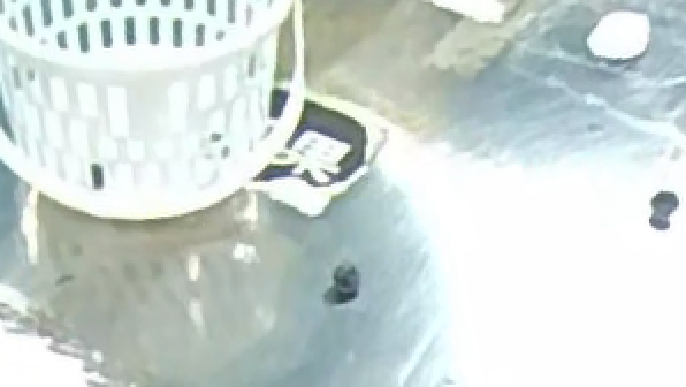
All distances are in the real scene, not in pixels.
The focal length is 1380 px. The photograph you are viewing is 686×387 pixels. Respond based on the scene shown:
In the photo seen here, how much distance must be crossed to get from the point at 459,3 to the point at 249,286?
10.56 inches

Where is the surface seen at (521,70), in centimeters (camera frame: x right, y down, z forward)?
(12.4, -8.5, 95.1)

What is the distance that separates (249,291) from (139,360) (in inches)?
3.55

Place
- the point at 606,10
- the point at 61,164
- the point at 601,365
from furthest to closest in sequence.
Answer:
the point at 606,10, the point at 601,365, the point at 61,164

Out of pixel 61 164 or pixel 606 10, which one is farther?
pixel 606 10

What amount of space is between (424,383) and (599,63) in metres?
0.339

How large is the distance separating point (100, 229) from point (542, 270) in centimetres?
28.1

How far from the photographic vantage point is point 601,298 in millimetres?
888

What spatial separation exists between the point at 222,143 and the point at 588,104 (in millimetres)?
257

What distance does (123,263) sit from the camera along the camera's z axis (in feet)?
2.864

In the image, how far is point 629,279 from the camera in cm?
88.4

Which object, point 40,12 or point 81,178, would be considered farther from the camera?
point 40,12

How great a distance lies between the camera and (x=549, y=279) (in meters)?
0.887

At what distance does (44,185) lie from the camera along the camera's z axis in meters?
0.821

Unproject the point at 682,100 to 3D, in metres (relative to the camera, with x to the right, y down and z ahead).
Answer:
(0.227, -0.062, 0.916)

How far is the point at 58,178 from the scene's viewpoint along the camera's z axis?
819 millimetres

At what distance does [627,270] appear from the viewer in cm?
88.3

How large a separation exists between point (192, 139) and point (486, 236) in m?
0.204

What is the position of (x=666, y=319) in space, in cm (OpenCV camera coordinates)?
(21.0, 8.2, 89.1)

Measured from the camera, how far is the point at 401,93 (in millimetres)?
931

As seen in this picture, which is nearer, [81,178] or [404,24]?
[81,178]

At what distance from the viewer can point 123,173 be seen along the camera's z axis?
788 mm

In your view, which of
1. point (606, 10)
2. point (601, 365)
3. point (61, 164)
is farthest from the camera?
point (606, 10)
